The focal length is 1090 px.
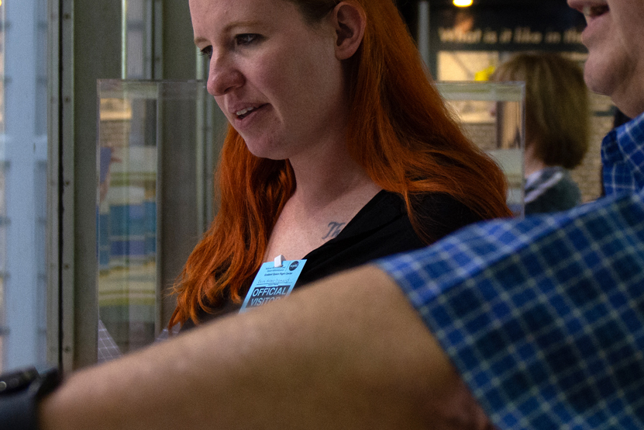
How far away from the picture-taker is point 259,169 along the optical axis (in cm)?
160

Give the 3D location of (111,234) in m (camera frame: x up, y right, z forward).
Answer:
(-0.03, -0.39, 2.01)

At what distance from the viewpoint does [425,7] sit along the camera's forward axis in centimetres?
447

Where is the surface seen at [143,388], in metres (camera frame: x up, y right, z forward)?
(-0.08, -0.08, 0.49)

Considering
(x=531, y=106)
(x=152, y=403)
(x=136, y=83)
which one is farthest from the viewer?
(x=531, y=106)

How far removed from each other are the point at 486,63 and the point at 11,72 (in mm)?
2636

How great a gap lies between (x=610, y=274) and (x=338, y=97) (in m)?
0.94

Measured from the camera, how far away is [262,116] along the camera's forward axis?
55.3 inches

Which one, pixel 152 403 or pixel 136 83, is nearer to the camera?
pixel 152 403

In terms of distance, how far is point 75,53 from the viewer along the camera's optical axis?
7.56ft

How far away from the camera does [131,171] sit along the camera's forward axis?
2008 mm

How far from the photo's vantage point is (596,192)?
13.8ft

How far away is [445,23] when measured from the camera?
4452 millimetres

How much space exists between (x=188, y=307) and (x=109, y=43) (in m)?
0.97

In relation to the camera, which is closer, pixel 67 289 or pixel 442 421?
pixel 442 421

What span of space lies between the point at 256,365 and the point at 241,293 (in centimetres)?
103

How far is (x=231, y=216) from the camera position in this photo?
1622mm

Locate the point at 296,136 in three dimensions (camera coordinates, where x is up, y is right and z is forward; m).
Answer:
(0.10, -0.03, 1.40)

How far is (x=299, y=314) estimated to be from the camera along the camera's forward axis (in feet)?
1.59

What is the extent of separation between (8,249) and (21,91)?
1.03 ft

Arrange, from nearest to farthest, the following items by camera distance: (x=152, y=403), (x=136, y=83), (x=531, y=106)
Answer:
(x=152, y=403) < (x=136, y=83) < (x=531, y=106)

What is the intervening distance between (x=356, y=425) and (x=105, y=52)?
1.97 meters

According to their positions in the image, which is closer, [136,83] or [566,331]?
[566,331]
